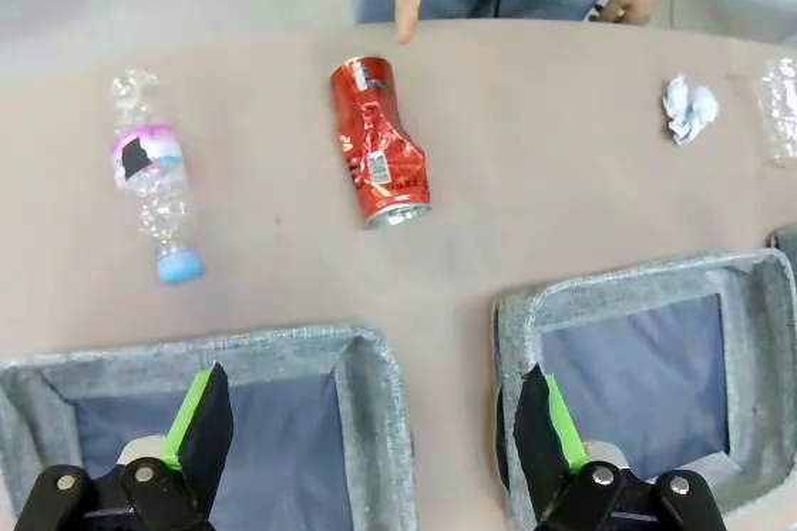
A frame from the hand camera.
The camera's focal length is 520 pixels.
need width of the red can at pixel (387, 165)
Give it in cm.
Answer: 5.0 cm.
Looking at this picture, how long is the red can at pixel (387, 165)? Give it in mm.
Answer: 133 mm.
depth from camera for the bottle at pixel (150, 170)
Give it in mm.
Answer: 352 mm.
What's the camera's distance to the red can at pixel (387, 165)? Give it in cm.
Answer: 37.2 cm.
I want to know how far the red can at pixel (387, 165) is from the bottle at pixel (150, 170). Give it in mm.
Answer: 173 mm.
